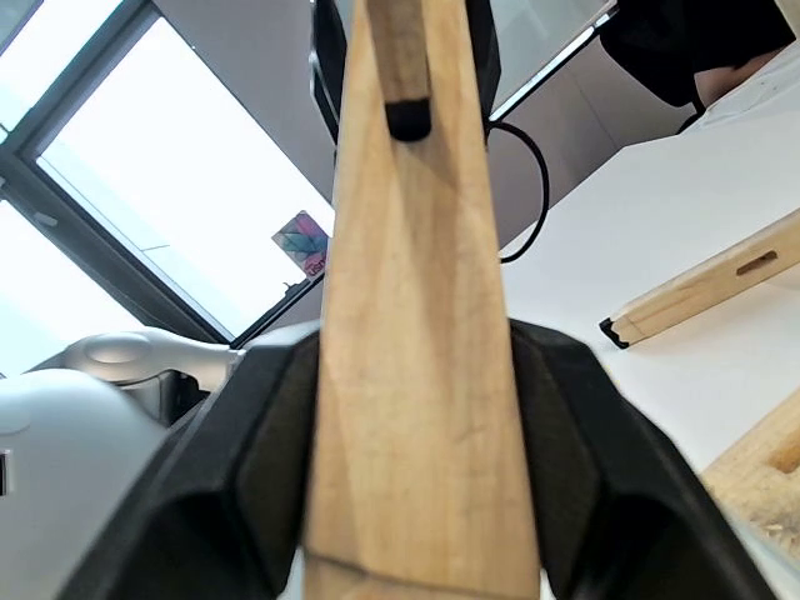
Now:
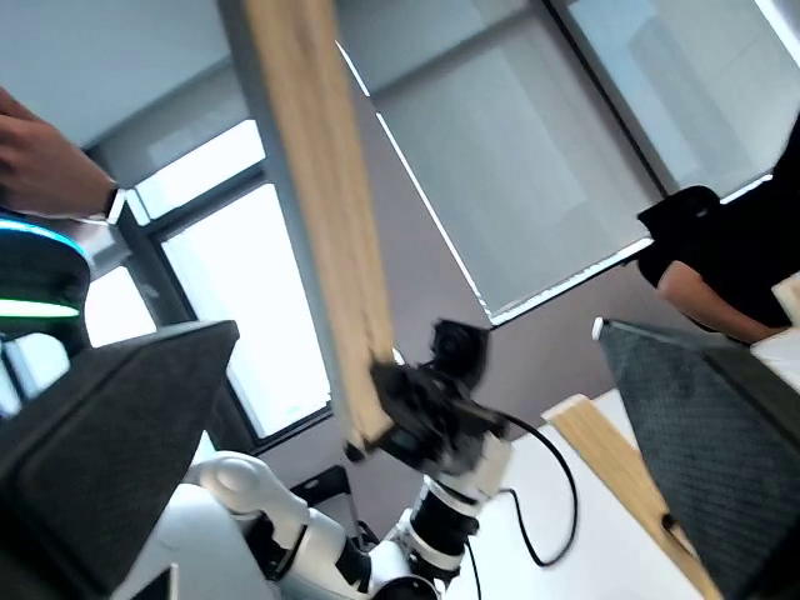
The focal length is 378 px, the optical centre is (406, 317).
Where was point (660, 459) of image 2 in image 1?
on the gripper
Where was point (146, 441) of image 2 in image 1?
on the gripper
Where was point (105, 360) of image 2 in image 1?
on the gripper
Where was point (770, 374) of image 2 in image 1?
on the gripper
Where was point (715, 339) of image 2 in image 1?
on the gripper
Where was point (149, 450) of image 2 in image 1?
on the gripper
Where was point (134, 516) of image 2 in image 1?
on the gripper
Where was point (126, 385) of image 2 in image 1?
on the gripper
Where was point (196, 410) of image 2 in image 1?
on the gripper
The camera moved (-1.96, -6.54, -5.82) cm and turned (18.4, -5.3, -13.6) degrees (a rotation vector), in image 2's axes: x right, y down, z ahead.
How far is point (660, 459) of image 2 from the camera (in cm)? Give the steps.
Same point in image 1: it moves with the camera, so can't triangulate
Estimated depth: about 8.0 cm
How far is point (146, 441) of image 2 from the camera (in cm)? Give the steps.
Same point in image 1: it moves with the camera, so can't triangulate
Estimated depth: about 5.7 cm
